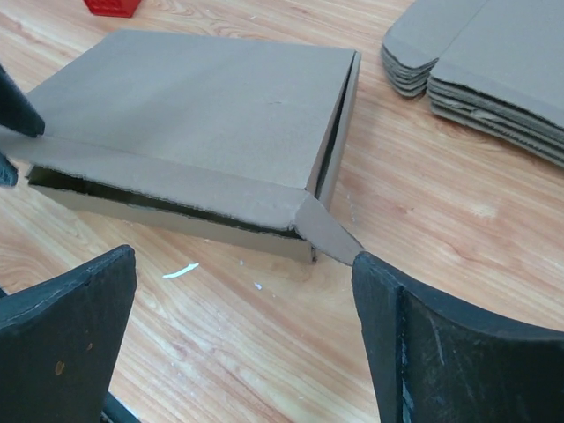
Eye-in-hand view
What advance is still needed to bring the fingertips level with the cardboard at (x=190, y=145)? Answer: Close to 0.114m.
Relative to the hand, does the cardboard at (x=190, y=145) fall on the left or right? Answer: Left, that's it.
